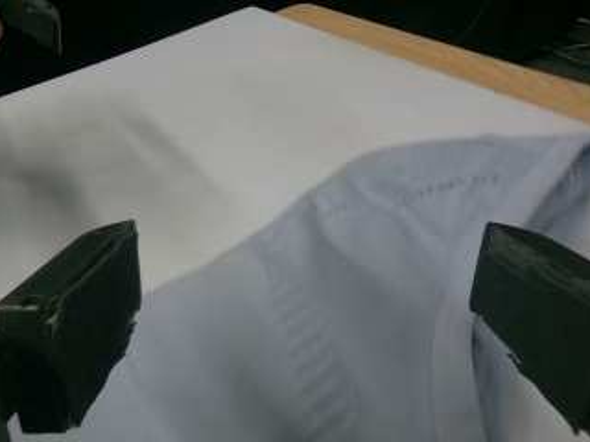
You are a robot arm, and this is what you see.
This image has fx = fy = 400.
**Depth reading at the garment @ (354, 323) (cm)?**
Roughly 20.1 cm.

**How do the spot at (517, 321) and the spot at (224, 286) compare, which is closer to the camera?**
The spot at (517, 321).

**Can you tell how far the spot at (312, 282) is from the camera (cm)?**
Roughly 21.7 cm.

**dist the garment @ (354, 323) to the spot at (517, 321) (cm)?**
Roughly 12.3 cm.

